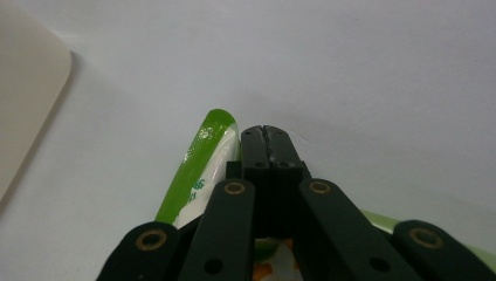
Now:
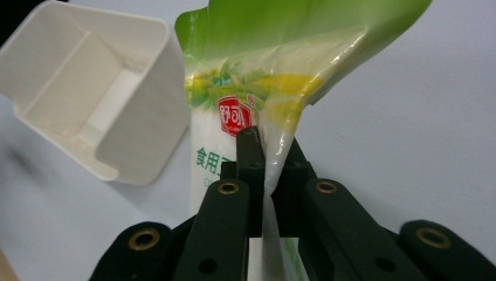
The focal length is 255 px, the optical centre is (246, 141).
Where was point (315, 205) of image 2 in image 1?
on the gripper
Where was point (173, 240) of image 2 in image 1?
on the gripper
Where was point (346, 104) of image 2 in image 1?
[311, 77]
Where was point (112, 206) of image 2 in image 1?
out of view
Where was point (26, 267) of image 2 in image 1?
out of view
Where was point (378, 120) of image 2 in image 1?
[368, 104]
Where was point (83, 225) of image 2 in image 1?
out of view
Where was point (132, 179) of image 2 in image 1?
out of view
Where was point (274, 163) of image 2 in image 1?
moved
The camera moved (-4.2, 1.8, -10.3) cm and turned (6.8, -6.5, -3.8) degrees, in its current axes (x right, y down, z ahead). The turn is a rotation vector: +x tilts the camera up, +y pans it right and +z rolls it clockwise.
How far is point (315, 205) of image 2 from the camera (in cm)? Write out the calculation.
In image 1: it moves with the camera, so can't triangulate
Depth by eye ≈ 6.7 cm
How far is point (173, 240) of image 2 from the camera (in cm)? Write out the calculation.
In image 1: it moves with the camera, so can't triangulate
Depth by eye ≈ 6.0 cm
